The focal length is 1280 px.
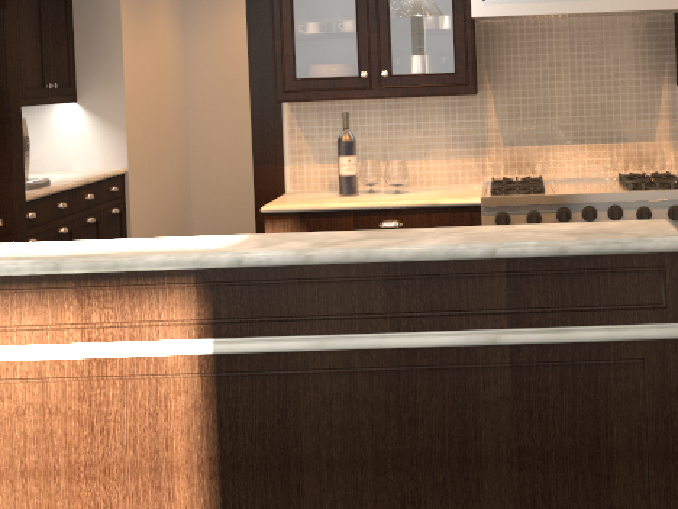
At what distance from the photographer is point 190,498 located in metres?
2.89

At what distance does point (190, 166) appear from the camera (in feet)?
32.1

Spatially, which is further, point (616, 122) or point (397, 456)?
point (616, 122)

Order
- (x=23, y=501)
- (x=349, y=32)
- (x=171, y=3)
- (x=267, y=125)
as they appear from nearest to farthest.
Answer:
(x=23, y=501) < (x=349, y=32) < (x=267, y=125) < (x=171, y=3)

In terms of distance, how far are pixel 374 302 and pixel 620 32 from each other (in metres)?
3.46

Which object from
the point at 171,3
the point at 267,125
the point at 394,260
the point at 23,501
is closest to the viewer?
the point at 394,260

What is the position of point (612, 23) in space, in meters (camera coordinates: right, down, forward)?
(1.27, -1.07, 5.81)

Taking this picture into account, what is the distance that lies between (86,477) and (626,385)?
118 centimetres

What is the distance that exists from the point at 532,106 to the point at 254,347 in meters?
3.41

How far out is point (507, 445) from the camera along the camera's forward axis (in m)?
2.79

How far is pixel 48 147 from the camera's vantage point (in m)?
8.31

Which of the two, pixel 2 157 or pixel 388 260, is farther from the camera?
pixel 2 157

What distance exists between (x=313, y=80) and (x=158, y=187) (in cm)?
341

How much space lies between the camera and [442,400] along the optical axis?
2788mm

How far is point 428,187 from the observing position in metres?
5.95

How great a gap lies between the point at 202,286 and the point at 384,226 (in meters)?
2.69

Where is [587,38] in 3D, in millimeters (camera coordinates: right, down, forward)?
(1156, -1001, 5830)

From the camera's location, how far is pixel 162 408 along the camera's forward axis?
287 cm

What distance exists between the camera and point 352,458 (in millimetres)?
2834

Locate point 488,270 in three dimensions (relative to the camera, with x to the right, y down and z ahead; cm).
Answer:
(32, 3, 273)

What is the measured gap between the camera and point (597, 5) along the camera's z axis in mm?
5227

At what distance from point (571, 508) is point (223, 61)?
286 inches

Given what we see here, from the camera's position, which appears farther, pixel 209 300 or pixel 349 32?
pixel 349 32
